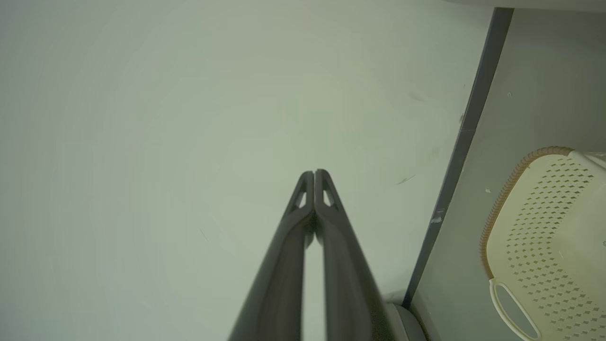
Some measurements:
Q1. Estimate the camera's range to the surface at (349, 131). (in millimetres) Roughly is fine. Tell me briefly.
A1. Maybe 583 millimetres.

Q2. Estimate the camera's range to the surface at (241, 147). (in millimetres) Roughly is fine. Tell me briefly.
A2. Maybe 580 millimetres.

Q3. Estimate the camera's range to the surface at (516, 14). (in millimetres) Roughly is fine. Tell me briefly.
A3. Maybe 448 millimetres.

